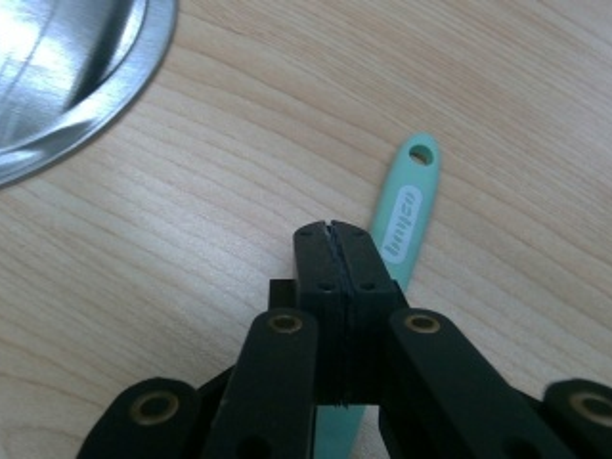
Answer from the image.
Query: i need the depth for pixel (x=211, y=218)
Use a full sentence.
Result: Relative to the camera, pixel (x=211, y=218) sits at a depth of 4.7 in.
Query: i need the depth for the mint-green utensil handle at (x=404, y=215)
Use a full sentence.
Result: Relative to the camera, the mint-green utensil handle at (x=404, y=215) sits at a depth of 4.8 in.
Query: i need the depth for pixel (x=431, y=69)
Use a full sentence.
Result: Relative to the camera, pixel (x=431, y=69) sits at a depth of 5.8 in.
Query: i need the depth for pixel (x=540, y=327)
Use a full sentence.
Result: Relative to the camera, pixel (x=540, y=327) sits at a depth of 4.8 in.
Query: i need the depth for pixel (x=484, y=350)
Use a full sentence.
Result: Relative to the camera, pixel (x=484, y=350) sits at a depth of 4.6 in.
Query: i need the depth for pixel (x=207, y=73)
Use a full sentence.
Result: Relative to the camera, pixel (x=207, y=73) sits at a depth of 5.4 in.
